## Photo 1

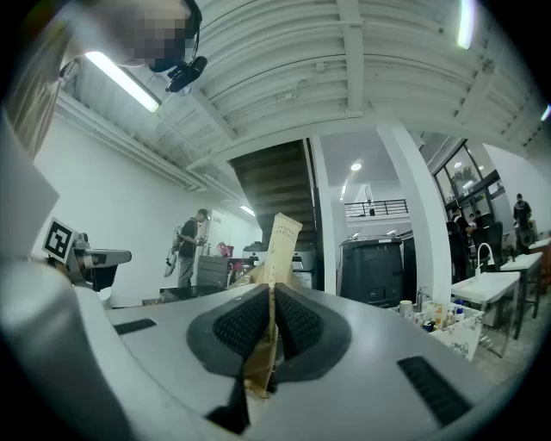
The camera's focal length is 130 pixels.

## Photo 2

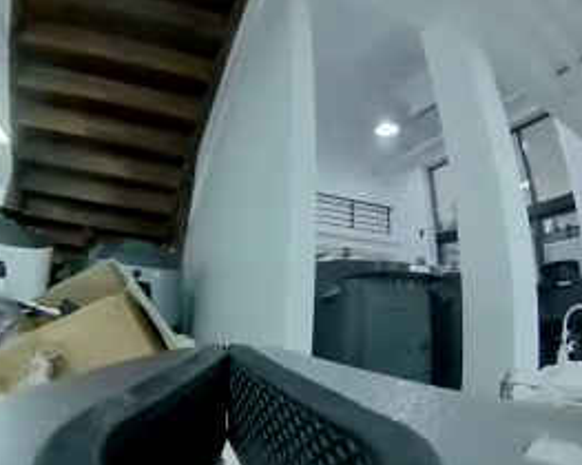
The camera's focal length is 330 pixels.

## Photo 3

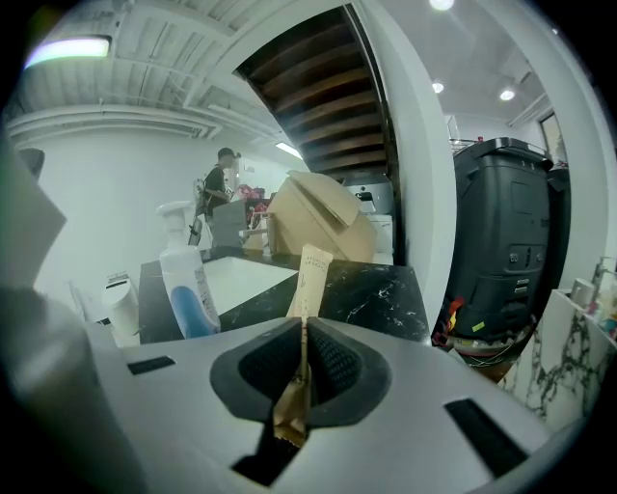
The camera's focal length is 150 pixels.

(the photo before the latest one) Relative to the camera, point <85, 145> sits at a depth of 7 feet.
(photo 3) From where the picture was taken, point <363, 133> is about 5 feet away.
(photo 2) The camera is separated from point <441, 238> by 25 feet.
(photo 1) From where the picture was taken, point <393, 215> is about 18 feet away.
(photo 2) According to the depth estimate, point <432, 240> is 26 feet from the camera.
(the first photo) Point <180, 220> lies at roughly 9 feet from the camera.
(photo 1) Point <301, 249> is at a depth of 7 feet.
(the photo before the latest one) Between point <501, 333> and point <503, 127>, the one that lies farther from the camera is point <503, 127>.
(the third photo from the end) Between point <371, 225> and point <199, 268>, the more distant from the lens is point <371, 225>.
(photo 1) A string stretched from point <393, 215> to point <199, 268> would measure 27 feet.
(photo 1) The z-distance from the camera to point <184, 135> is 6 feet.
